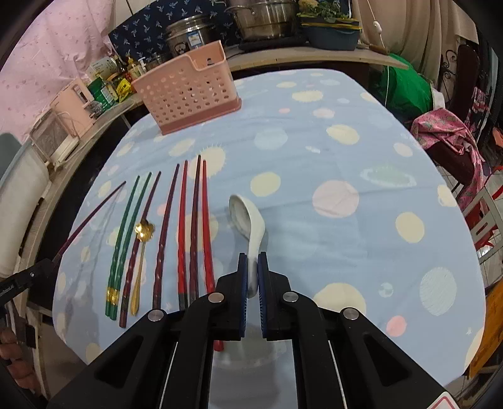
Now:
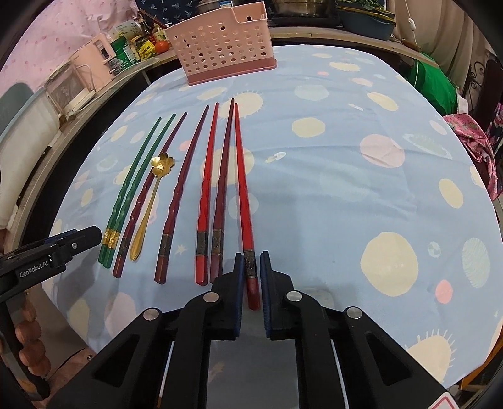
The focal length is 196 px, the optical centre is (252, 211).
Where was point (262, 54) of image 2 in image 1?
[225, 98]
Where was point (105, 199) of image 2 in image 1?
[102, 259]
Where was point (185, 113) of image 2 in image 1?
[160, 173]
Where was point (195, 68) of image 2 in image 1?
[165, 118]
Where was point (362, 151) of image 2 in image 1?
[315, 204]
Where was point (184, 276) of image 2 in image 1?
hidden
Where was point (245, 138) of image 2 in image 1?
[210, 202]
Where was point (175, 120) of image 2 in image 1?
[151, 181]
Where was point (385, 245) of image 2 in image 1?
[331, 295]
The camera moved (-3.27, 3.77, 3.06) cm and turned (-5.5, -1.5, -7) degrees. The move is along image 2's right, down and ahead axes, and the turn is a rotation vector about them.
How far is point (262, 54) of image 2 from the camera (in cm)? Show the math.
In image 1: (225, 98)
Lens distortion: too large to triangulate
Depth by eye ≈ 27.1 cm
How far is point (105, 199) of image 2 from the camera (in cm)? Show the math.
In image 1: (102, 259)
Lens distortion: too large to triangulate
Depth by eye ≈ 20.1 cm
